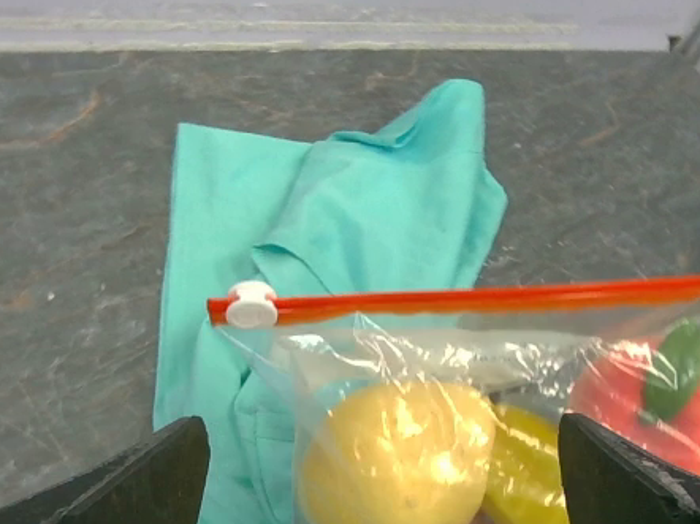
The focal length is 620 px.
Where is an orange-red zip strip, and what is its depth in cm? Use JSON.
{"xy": [656, 292], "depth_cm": 24.5}
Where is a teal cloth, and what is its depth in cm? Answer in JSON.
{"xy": [391, 209], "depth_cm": 50.8}
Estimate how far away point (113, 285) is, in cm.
43.2
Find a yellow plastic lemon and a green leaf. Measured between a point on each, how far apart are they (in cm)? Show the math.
Yellow plastic lemon: pixel (396, 466), depth: about 23.2 cm
Green leaf: pixel (677, 363), depth: about 24.8 cm
Offset across the image: about 11.9 cm
Depth offset = 24.8 - 23.2 = 1.6 cm
Straight-line distance = sqrt(offset across the image^2 + depth offset^2) = sqrt(11.9^2 + 1.6^2) = 12.0 cm
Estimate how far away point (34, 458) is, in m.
0.358
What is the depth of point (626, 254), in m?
0.593
